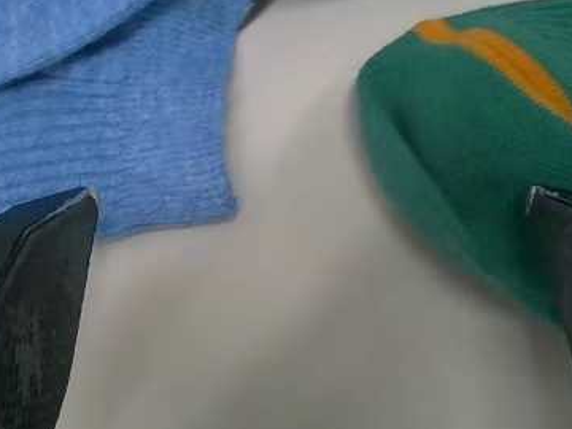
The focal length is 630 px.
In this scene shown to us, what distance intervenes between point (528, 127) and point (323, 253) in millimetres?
41

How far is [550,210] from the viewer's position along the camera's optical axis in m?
0.09

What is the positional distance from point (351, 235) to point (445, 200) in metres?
0.02

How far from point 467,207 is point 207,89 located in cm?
5.5

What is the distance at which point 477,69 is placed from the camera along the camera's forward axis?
0.356 feet

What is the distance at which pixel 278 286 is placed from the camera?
0.375 feet

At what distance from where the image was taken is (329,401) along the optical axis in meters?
0.11

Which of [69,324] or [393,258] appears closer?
[69,324]

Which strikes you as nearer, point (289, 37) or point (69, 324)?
point (69, 324)

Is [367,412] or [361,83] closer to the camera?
[367,412]

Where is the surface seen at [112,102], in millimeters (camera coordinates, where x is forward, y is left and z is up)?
(124, 35, 23)

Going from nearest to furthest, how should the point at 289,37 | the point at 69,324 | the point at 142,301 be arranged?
the point at 69,324
the point at 142,301
the point at 289,37

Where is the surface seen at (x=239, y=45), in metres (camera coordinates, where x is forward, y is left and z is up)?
(0.136, 0.010, 0.037)

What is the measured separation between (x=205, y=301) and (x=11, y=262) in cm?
4.7

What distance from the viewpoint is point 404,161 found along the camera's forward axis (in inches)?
4.26

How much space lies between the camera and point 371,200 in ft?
0.39

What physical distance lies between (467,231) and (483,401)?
0.03 meters

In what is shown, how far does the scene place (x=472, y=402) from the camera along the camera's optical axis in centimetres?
10.5

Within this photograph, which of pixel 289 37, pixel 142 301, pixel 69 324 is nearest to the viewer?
pixel 69 324

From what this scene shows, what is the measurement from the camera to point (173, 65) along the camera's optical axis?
0.414 ft

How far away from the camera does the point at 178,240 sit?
11.9 cm

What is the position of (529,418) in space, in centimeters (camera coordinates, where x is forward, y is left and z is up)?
(10.3, -3.8, -3.2)
